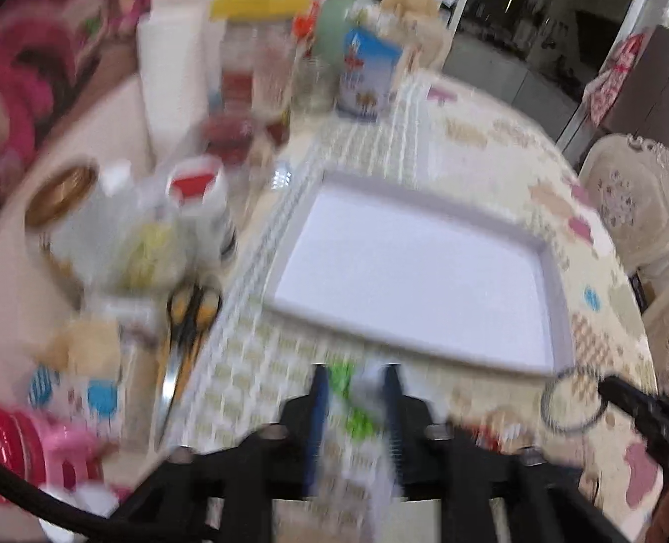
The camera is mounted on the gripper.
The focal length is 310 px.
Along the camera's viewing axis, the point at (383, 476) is 211mm out.
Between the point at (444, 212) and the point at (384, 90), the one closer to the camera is the point at (444, 212).
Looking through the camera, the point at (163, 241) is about 261mm away.
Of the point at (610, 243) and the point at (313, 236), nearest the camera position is the point at (313, 236).
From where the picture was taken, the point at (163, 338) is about 250mm away.
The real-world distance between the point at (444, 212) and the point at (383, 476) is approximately 313mm.
